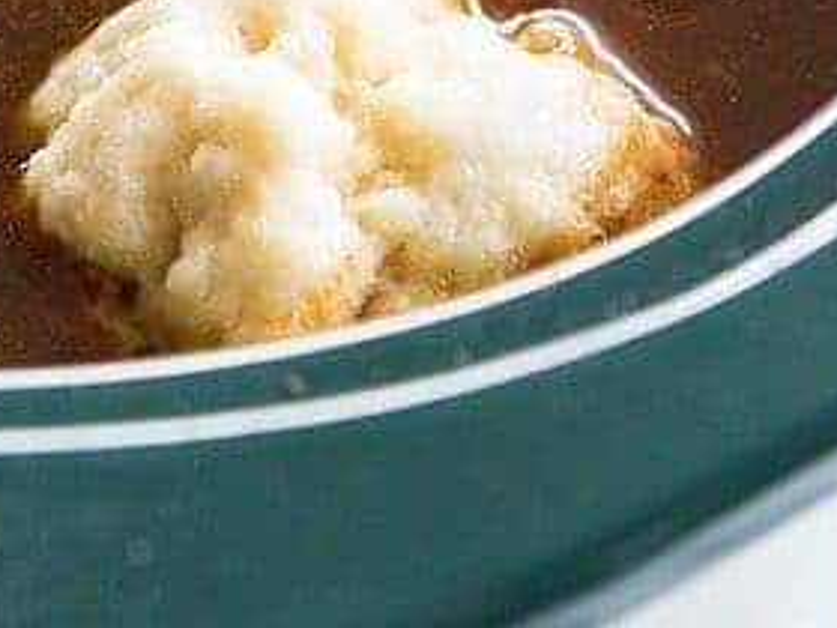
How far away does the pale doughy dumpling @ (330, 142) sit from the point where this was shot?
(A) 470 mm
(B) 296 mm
(A) 470 mm
